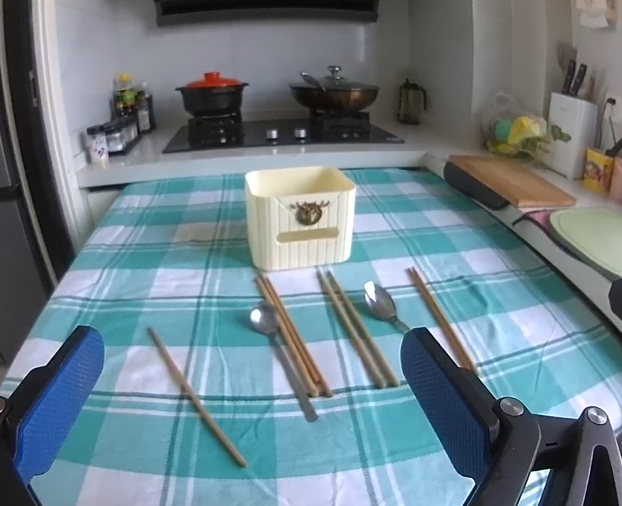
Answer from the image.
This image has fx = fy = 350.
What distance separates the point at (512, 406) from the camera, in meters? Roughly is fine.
0.07 meters
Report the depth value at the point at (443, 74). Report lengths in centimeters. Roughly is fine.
116 centimeters
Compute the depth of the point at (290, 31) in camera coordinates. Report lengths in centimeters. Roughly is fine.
125 centimeters
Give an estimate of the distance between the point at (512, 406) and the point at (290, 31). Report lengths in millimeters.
1499 millimeters
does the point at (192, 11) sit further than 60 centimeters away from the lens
yep
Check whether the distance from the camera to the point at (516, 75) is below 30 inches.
nope
